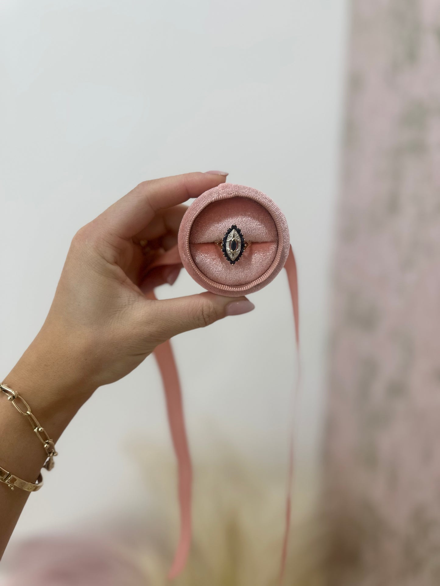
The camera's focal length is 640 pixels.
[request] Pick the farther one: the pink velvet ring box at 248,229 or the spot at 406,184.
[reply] The spot at 406,184.
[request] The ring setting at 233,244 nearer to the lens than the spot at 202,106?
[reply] Yes.
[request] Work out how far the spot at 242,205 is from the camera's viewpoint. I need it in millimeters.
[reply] 294 mm.
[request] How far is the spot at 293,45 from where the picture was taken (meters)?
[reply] 0.421 m.
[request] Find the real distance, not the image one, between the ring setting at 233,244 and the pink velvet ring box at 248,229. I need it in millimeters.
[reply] 11 mm.
